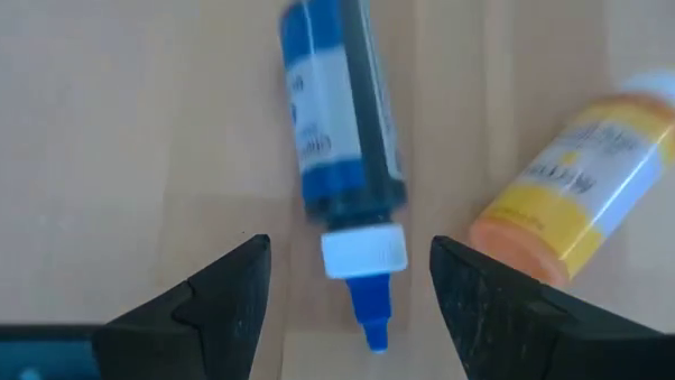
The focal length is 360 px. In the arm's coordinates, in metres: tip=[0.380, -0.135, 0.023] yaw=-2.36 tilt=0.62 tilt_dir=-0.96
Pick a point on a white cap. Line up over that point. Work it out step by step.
White cap: pixel (364, 251)
Spot straight below the gripper: (348, 264)
Error right in the image ≈ 0.004 m
Error up in the image ≈ 0.004 m
Image right, in the arm's axes = (cos(yaw), sin(yaw)) = (cos(-2.36), sin(-2.36)) = (-0.710, -0.704)
Image up, in the arm's axes = (-sin(yaw), cos(yaw)) = (0.704, -0.710)
Move = error right × image right + error up × image up = 0.004 × (-0.710, -0.704) + 0.004 × (0.704, -0.710) = (0.000, -0.006) m
New position = tip + move = (0.380, -0.135) + (0.000, -0.006) = (0.380, -0.141) m
Distance to move = √(0.000² + (-0.006)²) = 0.006 m
Already lined up (within 0.02 m)? 0.006 < 0.02, so yes
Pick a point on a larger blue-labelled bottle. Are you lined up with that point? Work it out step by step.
Larger blue-labelled bottle: pixel (344, 129)
Spot straight below the gripper: (348, 264)
Error right in the image ≈ -0.002 m
Error up in the image ≈ 0.042 m
Image right, in the arm's axes = (cos(yaw), sin(yaw)) = (cos(-2.36), sin(-2.36)) = (-0.710, -0.704)
Image up, in the arm's axes = (-sin(yaw), cos(yaw)) = (0.704, -0.710)
Move = error right × image right + error up × image up = -0.002 × (-0.710, -0.704) + 0.042 × (0.704, -0.710) = (0.031, -0.028) m
New position = tip + move = (0.380, -0.135) + (0.031, -0.028) = (0.411, -0.163) m
Distance to move = √(0.031² + (-0.028)²) = 0.042 m
Lined up (within 0.02 m)? 0.042 ≥ 0.02, so no
